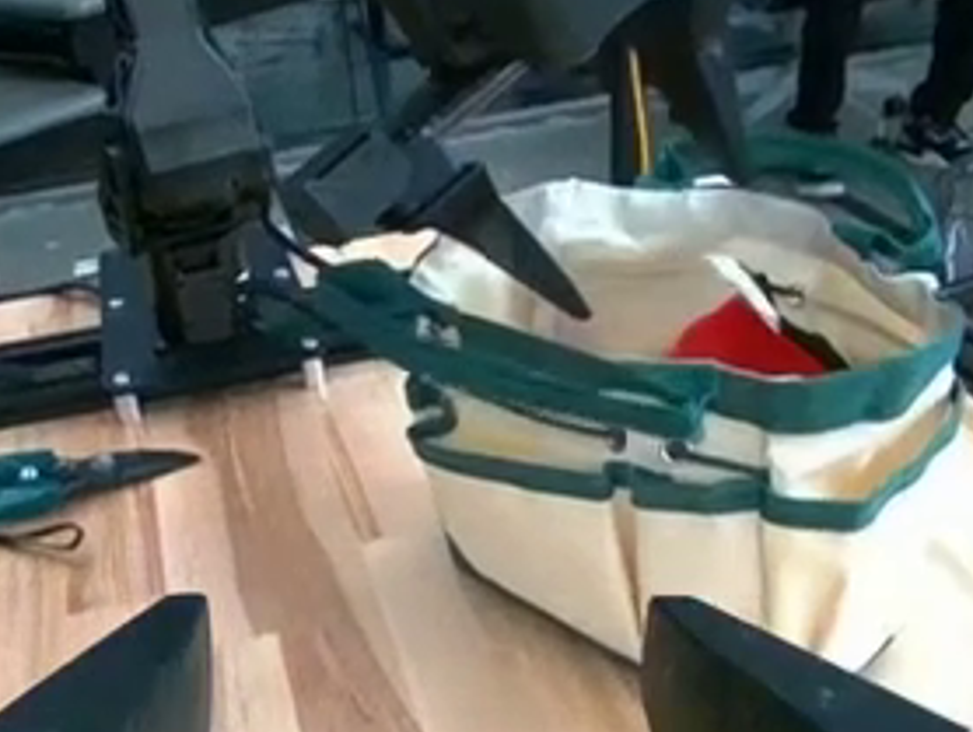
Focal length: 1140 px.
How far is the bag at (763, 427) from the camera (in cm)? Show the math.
Physical size ≈ 17.6 cm
Edge pixels: (416, 411), (954, 436)
Size in pixels = √((954 − 416)² + (436 − 411)²) = 539 px
Depth = focal length × physical size / size in pixels = 1140 × 17.6 / 539 = 37.2 cm
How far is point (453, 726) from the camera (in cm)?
41.7
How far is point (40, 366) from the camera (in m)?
0.676
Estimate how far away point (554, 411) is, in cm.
36.4
